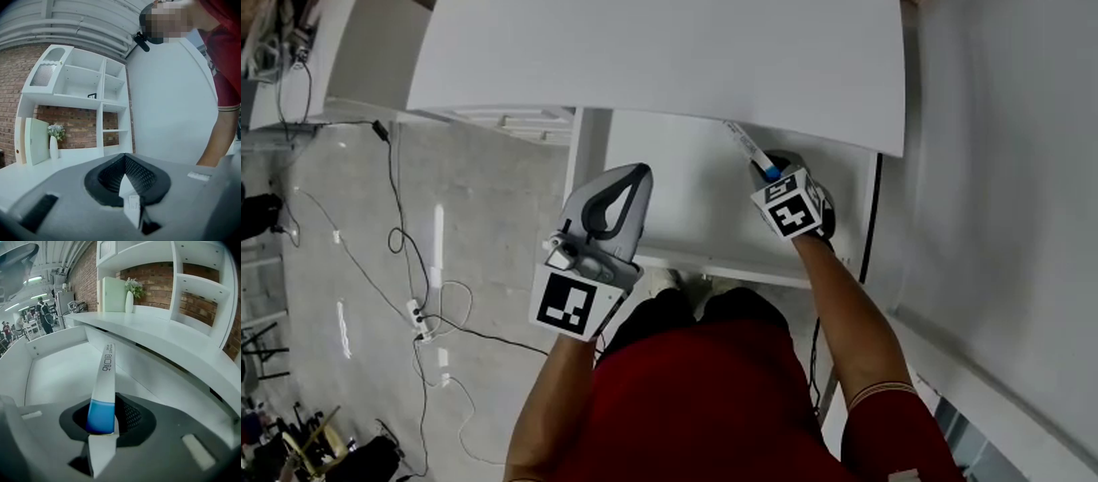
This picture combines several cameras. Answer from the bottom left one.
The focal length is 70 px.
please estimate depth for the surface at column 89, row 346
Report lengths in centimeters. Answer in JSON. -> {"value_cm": 29.7}
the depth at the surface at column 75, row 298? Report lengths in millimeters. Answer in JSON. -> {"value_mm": 1597}
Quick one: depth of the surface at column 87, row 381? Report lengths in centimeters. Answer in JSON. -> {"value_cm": 16.7}
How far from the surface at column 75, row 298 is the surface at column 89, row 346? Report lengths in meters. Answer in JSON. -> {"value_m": 2.780}
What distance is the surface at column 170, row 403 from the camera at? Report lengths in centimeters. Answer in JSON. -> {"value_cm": 13.0}
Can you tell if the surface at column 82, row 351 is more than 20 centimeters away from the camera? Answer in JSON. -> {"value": true}
